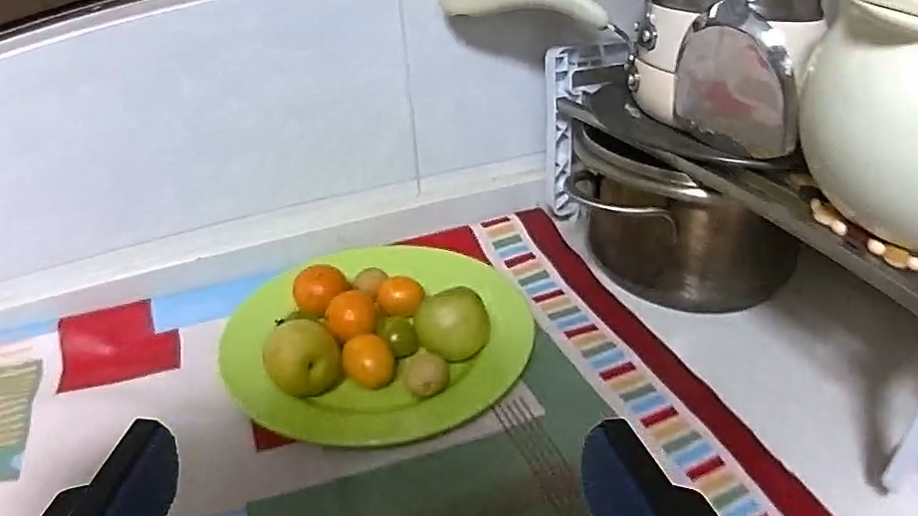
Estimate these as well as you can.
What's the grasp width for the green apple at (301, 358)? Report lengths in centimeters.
4.9

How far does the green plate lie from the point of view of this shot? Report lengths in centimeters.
37.1

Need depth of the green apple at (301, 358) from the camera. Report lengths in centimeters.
37.5

